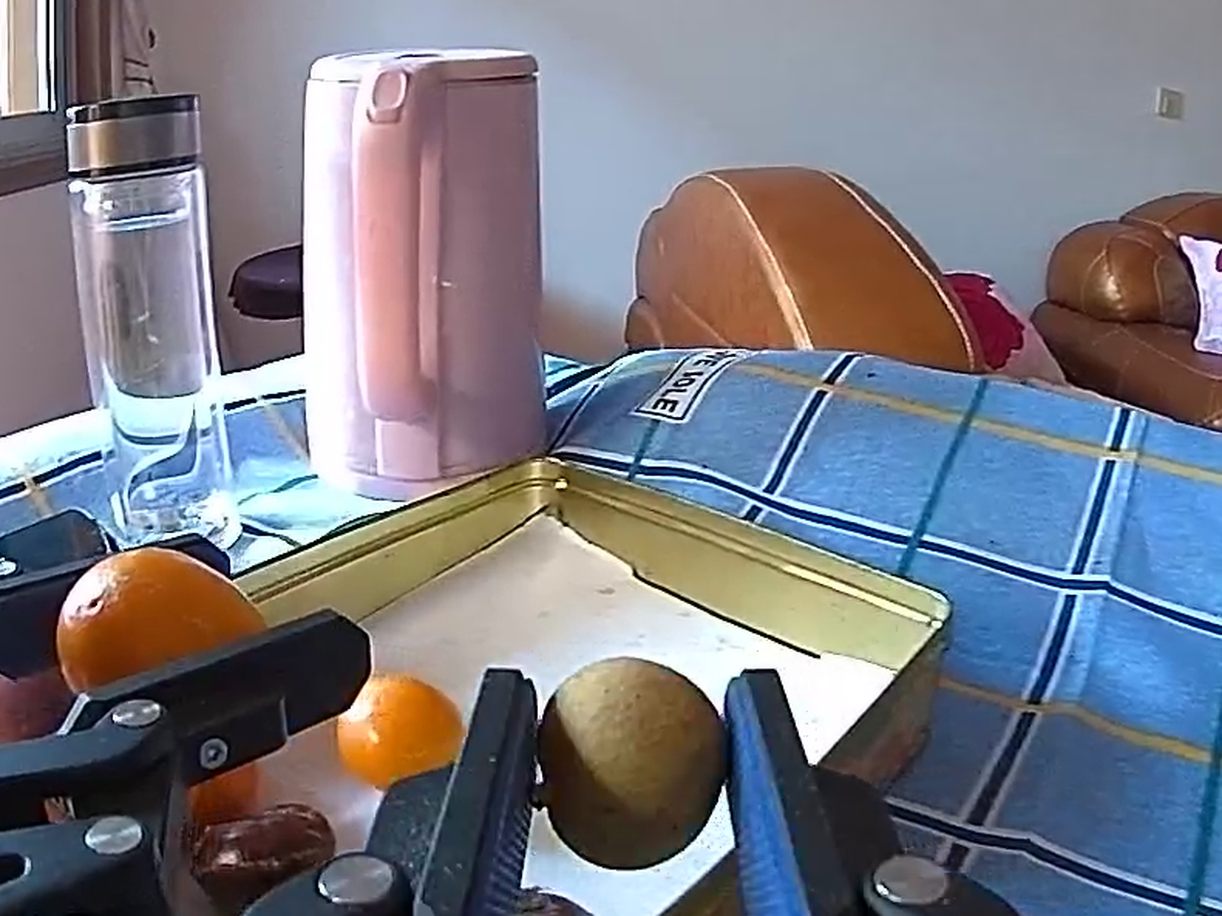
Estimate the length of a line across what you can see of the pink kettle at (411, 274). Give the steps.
True size ≈ 12.4 cm
Endpoints: (303, 277), (539, 272)
Size in the image = sqrt((539 - 303)^2 + (277 - 272)^2) = 236 px
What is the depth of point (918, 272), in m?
1.331
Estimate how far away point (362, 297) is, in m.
0.396
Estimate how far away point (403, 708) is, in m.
0.266
